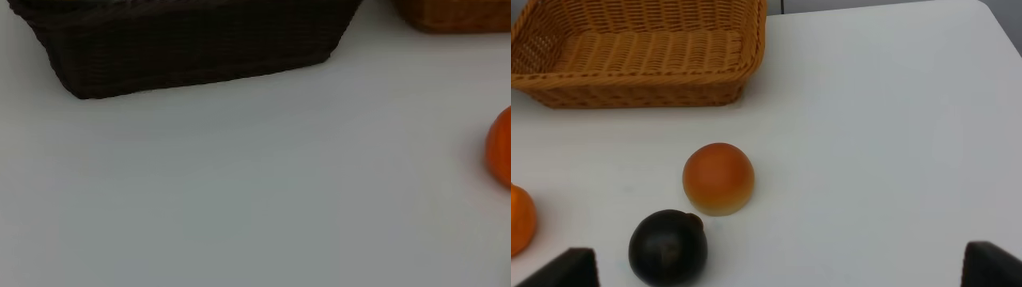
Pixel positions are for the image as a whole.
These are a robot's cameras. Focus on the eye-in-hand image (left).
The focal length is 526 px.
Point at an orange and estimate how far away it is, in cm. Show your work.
Location: (510, 144)
Endpoints: (504, 111), (504, 186)
Size in the image = 186 - 111 = 75 px
Actual size ≈ 6.2 cm
Distance = focal length * actual size / size in the image = 526 * 6.2 / 75 = 43.5 cm
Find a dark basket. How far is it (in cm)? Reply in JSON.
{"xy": [193, 39], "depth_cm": 46.6}
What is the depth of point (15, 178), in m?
0.447
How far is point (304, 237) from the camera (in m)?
0.418
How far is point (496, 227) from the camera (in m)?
0.427
